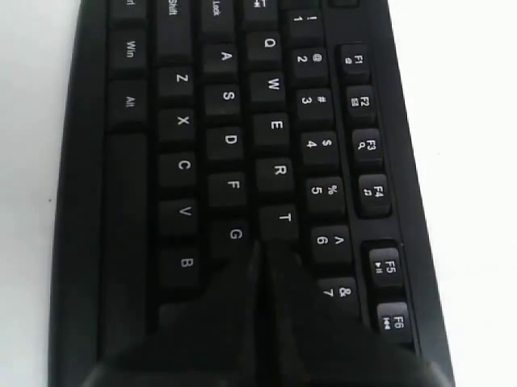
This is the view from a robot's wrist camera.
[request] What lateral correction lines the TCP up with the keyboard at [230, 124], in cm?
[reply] left 1.2 cm
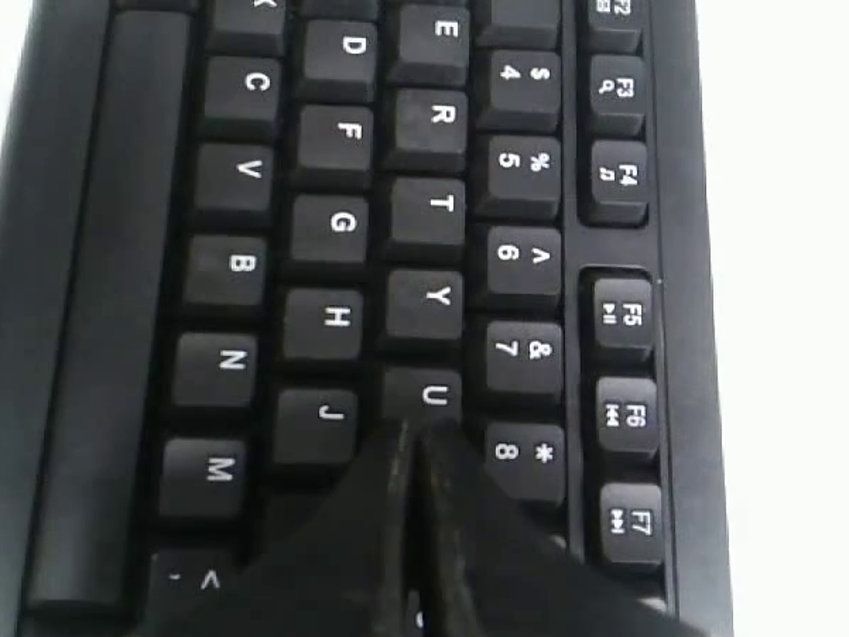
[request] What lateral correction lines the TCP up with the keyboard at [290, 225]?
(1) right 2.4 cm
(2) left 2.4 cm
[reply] (2) left 2.4 cm
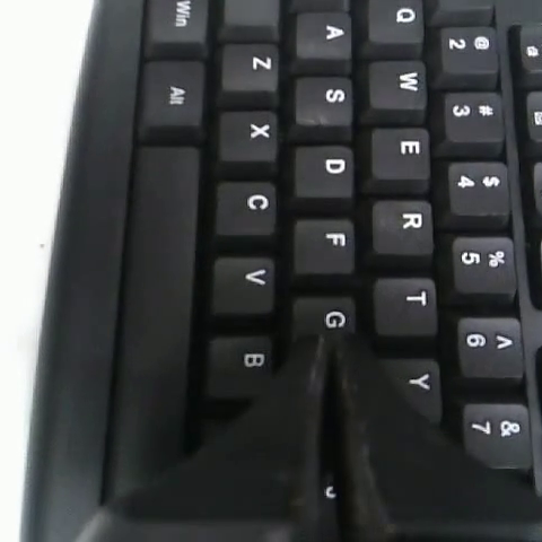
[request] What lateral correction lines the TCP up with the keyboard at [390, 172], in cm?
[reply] right 1.5 cm
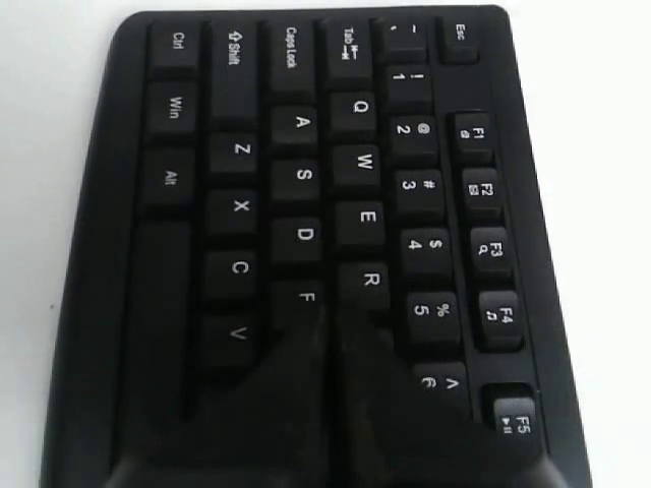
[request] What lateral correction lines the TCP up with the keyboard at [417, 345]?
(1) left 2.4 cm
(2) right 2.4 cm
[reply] (2) right 2.4 cm
